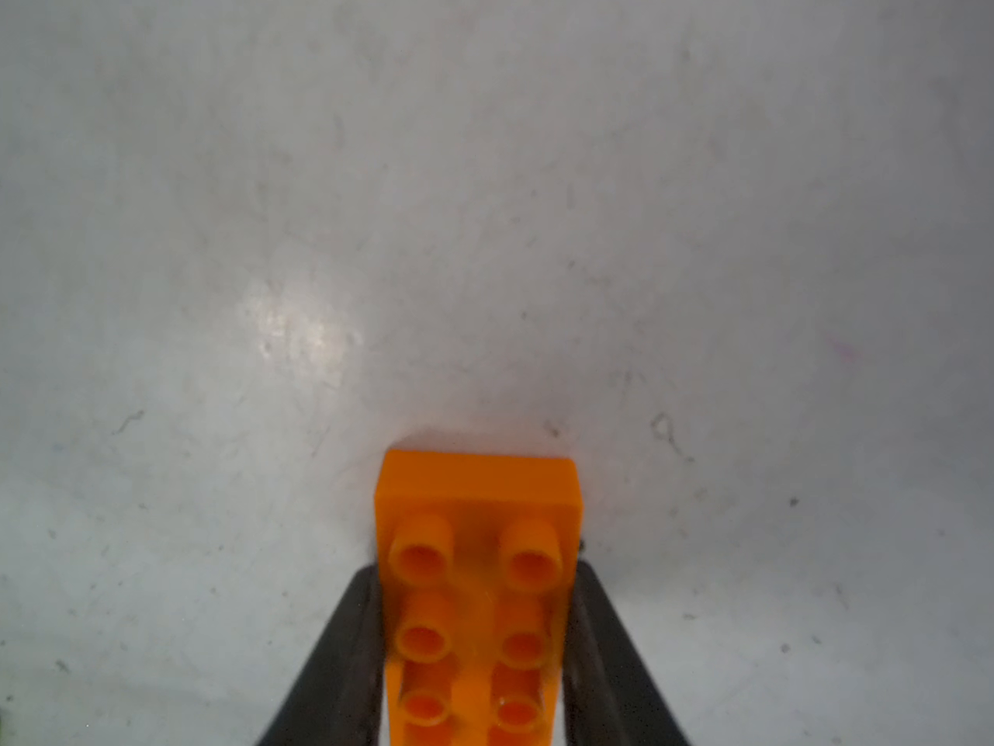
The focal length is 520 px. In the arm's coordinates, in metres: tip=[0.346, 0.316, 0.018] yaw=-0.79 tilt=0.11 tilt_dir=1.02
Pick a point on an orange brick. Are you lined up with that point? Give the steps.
Orange brick: pixel (479, 519)
Spot straight below the gripper: (481, 597)
Offset right in the picture ≈ 0.000 m
Offset up in the picture ≈ 0.024 m
Picture right, in the arm's axes = (cos(yaw), sin(yaw)) = (cos(-0.79), sin(-0.79)) = (0.704, -0.710)
Picture up, in the arm's axes = (-sin(yaw), cos(yaw)) = (0.710, 0.704)
Move = offset right * picture right + offset up * picture up = 0.000 * (0.704, -0.710) + 0.024 * (0.710, 0.704) = (0.017, 0.017) m
Target = tip + move = (0.346, 0.316) + (0.017, 0.017) = (0.363, 0.333) m
Length of the move = sqrt(0.017^2 + 0.017^2) = 0.024 m
Lined up (within 0.02 m)? 0.024 >= 0.02, so no
